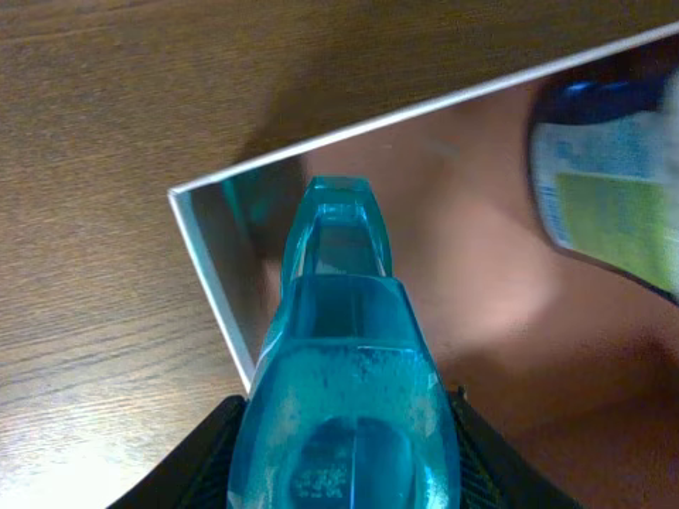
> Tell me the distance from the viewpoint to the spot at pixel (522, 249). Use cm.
23.7 cm
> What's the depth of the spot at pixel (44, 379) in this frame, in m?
0.244 m
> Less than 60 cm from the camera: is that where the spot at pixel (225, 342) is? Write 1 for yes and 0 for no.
1
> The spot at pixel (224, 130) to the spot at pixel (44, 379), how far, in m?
0.163 m
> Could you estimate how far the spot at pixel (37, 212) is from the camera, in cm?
22.4 cm
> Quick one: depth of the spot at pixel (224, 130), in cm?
21.9 cm
